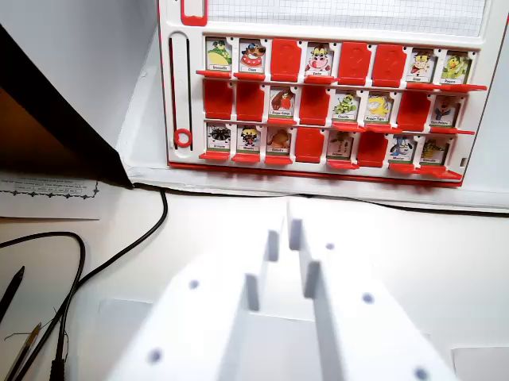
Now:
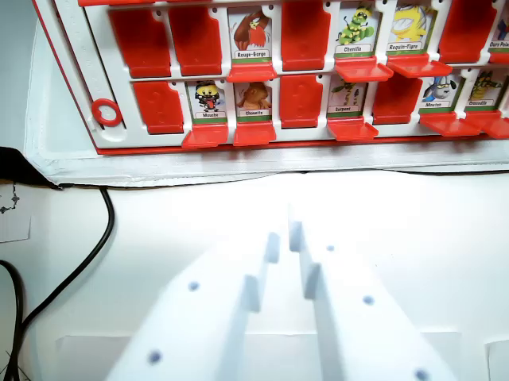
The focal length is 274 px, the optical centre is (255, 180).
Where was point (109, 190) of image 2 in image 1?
[166, 193]
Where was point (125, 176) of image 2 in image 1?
[181, 183]
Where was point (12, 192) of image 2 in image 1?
[95, 186]
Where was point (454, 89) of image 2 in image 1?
[411, 149]
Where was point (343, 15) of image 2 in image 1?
[337, 97]
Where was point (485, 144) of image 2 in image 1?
[439, 190]
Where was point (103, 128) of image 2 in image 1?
[177, 148]
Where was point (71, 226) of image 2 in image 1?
[134, 215]
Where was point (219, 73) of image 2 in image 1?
[260, 121]
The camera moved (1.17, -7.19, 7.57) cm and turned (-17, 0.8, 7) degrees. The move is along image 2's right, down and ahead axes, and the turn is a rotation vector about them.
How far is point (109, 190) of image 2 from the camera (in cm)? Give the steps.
Match in image 1: (166, 193)
Lens distortion: small
Corrected for the turn = (166, 193) rotated by (17, -0.8, -7) degrees = (157, 122)
Parallax in y = 122 - 190 = -68 px
Pixels from centre = 122 - 180 = -58 px
Depth = (focal length × move down - pixels from centre × move ahead) / parallax = (274 × (-7.19) - (-58) × 7.57) / (-68) = (-1970.06 - (-439.06)) / (-68) = -1531 / (-68) = 22.5 cm
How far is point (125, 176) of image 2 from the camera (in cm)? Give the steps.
Match in image 1: (181, 183)
Lens distortion: small
Corrected for the turn = (181, 183) rotated by (17, -0.8, -7) degrees = (170, 109)
Parallax in y = 109 - 176 = -67 px
Pixels from centre = 109 - 180 = -71 px
Depth = (focal length × move down - pixels from centre × move ahead) / parallax = (274 × (-7.19) - (-71) × 7.57) / (-67) = (-1970.06 - (-537.47)) / (-67) = -1432.59 / (-67) = 21.4 cm
